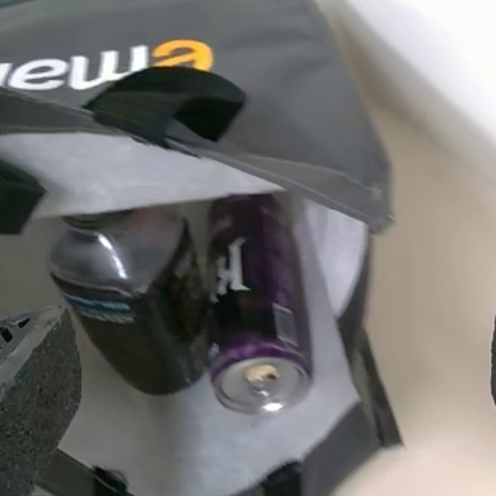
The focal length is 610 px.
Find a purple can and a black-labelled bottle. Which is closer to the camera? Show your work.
Purple can: at (261, 341), depth: about 34.5 cm
Black-labelled bottle: at (124, 267), depth: about 30.9 cm
Depths: 30.9 < 34.5
Answer: black-labelled bottle
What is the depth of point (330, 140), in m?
0.26
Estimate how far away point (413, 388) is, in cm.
38.8
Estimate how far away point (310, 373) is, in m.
0.35
